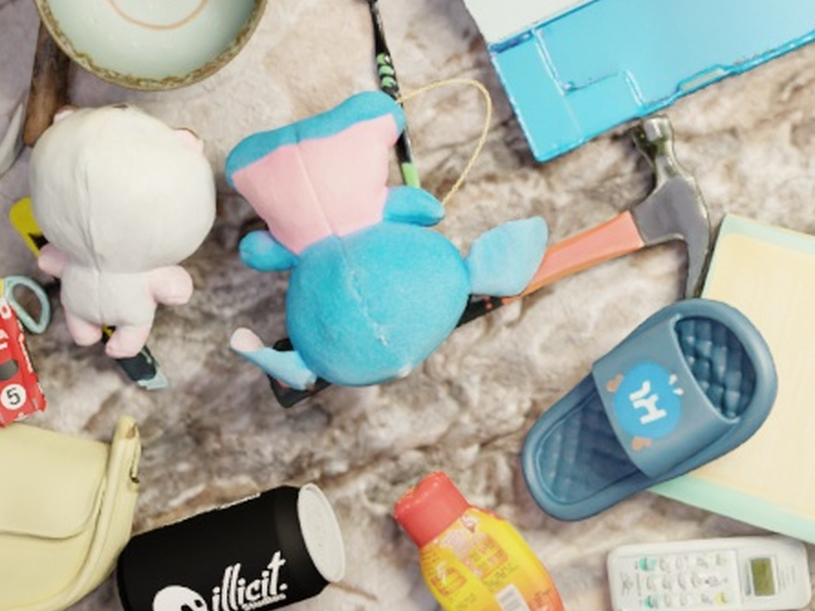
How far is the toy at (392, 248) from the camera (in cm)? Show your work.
Opposite edges: (239, 242), (547, 240)
Real size across the view ≈ 20.4 cm
Size in the image = √((547 − 239)² + (242 − 240)²) = 308 px
Focal length ≈ 1680 px
Depth = focal length × real size ÷ size in the image = 1680 × 20.4 ÷ 308 = 111.3 cm
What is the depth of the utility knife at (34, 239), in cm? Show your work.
Opposite edges: (11, 206), (158, 389)
Real size across the view ≈ 17.1 cm
Size in the image = √((158 − 11)² + (389 − 206)²) = 235 px
Depth = focal length × real size ÷ size in the image = 1680 × 17.1 ÷ 235 = 122.2 cm
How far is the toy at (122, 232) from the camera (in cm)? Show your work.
Opposite edges: (122, 106), (122, 359)
Real size across the view ≈ 17.7 cm
Size in the image = 359 − 106 = 253 px
Depth = focal length × real size ÷ size in the image = 1680 × 17.7 ÷ 253 = 117.5 cm
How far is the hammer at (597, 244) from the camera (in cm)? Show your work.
Opposite edges: (276, 401), (670, 124)
Real size across the view ≈ 33.2 cm
Size in the image = √((670 − 276)² + (401 − 124)²) = 482 px
Depth = focal length × real size ÷ size in the image = 1680 × 33.2 ÷ 482 = 115.7 cm
